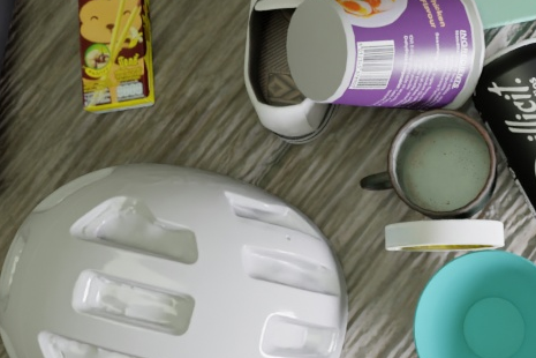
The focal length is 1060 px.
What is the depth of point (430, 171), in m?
0.823
